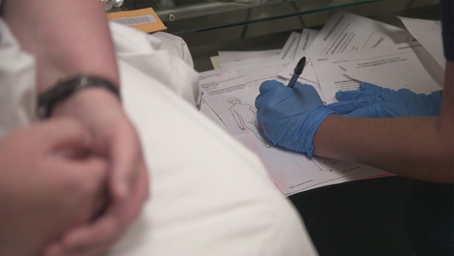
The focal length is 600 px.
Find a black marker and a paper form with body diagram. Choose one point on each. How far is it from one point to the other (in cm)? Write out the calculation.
Black marker: at (297, 72), depth ≈ 98.9 cm
Paper form with body diagram: at (249, 133), depth ≈ 99.5 cm
Offset across the image ≈ 12.8 cm
Depth offset = 99.5 − 98.9 = 0.6 cm
Total distance = √(offset across the image² + depth offset²) = √(12.8² + 0.6²) = 12.8 cm
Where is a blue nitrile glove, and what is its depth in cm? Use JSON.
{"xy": [386, 103], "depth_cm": 100.2}
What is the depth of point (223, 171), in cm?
67.8
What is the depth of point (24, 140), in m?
0.586
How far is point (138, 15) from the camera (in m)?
1.007
